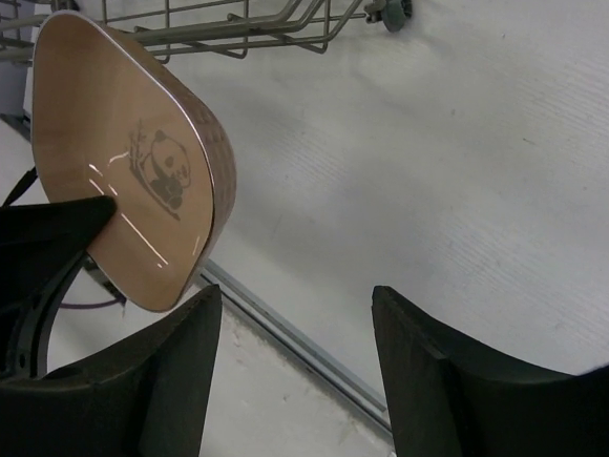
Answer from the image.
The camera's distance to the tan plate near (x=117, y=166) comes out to 26.4 centimetres.
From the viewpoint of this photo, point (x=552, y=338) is 32.7 centimetres away.
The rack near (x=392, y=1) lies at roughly 31.8 centimetres from the camera.
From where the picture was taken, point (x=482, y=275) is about 34.7 centimetres away.
